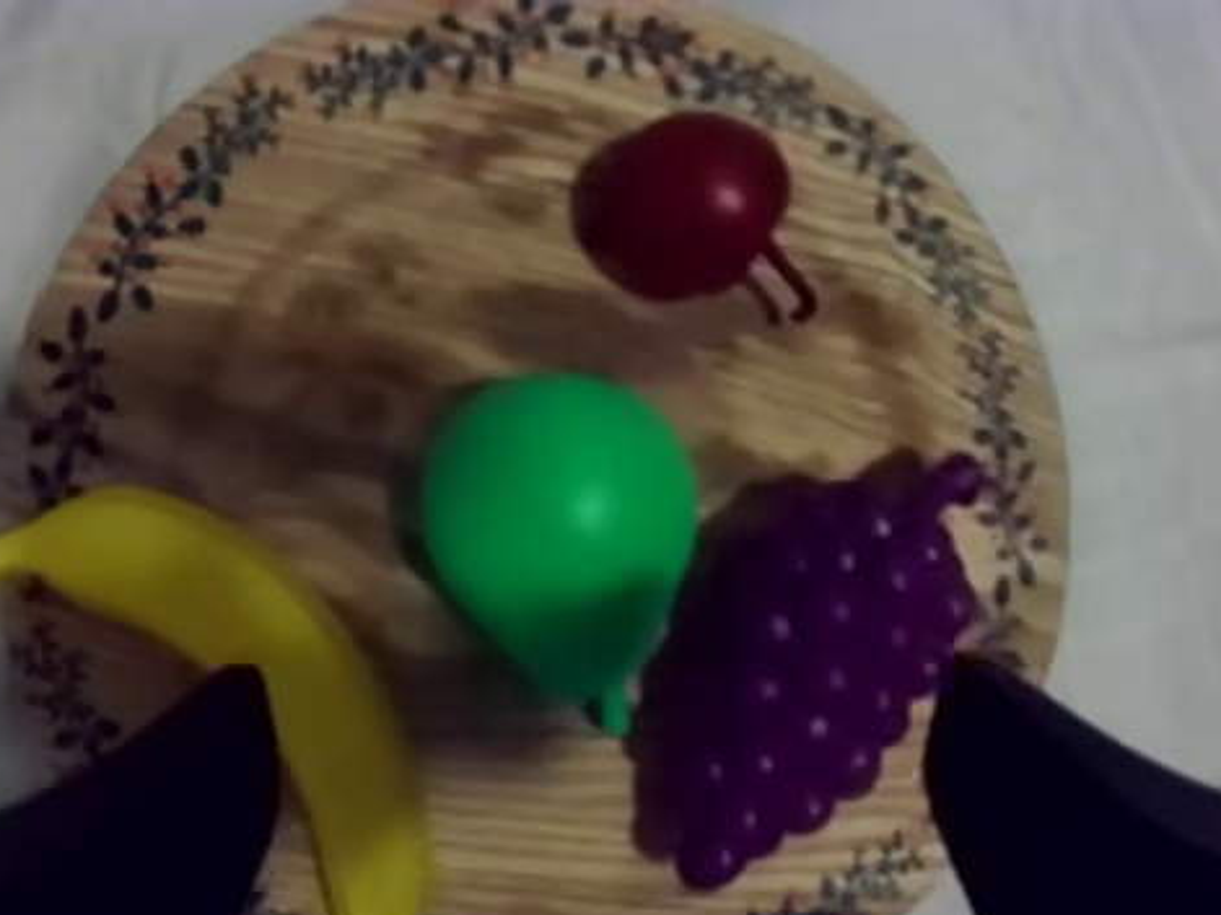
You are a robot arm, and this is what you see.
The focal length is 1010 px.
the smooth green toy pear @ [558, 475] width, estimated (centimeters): 6.5
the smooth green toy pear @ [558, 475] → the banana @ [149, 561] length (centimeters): 10.3
